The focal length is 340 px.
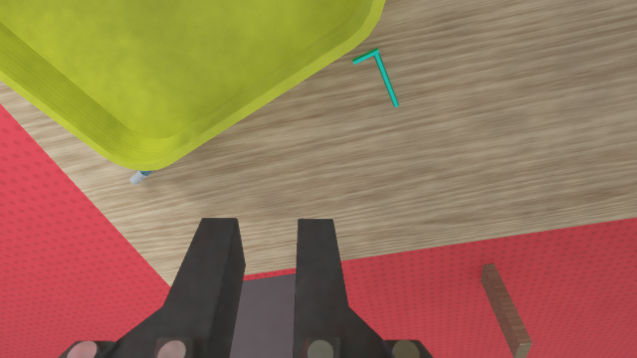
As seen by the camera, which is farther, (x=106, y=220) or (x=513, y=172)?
(x=106, y=220)

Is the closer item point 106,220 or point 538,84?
point 538,84

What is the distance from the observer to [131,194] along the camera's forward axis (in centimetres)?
39.9

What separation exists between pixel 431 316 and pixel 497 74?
1846 mm

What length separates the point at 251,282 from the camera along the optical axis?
5.253 ft

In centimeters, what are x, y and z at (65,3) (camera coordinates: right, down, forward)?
(-19.5, -13.5, 26.3)

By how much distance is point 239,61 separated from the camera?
0.968 feet

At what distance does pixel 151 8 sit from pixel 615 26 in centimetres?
37.7

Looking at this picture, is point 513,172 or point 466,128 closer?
point 466,128

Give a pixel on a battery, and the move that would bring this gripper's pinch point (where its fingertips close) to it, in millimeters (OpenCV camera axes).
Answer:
(139, 176), offset (-178, -21, 272)

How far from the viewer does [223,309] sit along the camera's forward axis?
0.242ft

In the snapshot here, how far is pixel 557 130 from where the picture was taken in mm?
350

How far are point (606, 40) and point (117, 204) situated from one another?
521mm

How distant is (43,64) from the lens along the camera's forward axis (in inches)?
11.30

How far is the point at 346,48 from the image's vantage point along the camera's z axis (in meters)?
0.248

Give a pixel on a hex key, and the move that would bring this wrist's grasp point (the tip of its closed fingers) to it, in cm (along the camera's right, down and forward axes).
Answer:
[382, 72], offset (7.0, -11.2, 20.7)

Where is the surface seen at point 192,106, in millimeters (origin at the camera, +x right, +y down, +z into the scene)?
(-119, -68, 322)

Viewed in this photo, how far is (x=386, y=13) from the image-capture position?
274mm

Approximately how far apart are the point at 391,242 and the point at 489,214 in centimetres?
12.7
